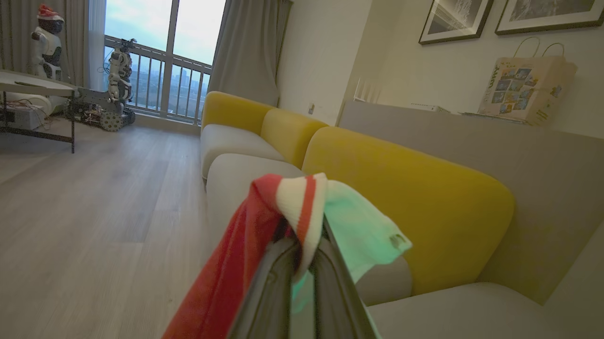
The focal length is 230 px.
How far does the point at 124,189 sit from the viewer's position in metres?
1.41

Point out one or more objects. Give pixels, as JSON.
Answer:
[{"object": "table", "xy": [29, 85]}]

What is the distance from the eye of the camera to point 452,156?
39.58 inches

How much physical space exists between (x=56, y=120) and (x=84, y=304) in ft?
8.43

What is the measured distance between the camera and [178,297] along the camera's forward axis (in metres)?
0.80

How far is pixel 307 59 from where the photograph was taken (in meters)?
2.57

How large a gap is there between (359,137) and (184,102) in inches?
116.04

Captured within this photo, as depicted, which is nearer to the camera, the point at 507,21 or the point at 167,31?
the point at 507,21

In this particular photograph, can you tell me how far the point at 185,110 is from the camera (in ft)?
10.95

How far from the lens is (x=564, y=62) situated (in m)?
0.86

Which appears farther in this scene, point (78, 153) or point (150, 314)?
point (78, 153)

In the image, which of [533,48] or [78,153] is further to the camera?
[78,153]

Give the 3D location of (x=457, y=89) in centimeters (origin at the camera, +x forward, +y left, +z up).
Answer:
(138.9, -93.8, 48.3)

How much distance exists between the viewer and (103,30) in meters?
2.60

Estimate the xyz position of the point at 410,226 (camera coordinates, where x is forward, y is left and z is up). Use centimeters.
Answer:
(82.4, -38.5, -20.1)

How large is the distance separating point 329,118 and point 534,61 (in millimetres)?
1309

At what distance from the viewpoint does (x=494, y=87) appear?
1.08 m

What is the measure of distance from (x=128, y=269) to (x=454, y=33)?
2106mm
